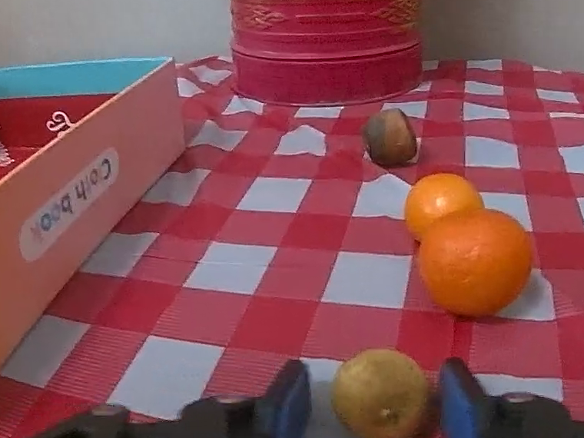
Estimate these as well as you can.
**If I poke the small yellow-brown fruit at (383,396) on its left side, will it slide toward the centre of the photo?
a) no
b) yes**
a)

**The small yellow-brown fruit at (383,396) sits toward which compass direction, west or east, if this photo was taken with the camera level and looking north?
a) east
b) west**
a)

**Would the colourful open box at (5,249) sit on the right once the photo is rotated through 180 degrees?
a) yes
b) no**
a)

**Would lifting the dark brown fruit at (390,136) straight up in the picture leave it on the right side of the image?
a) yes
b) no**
a)

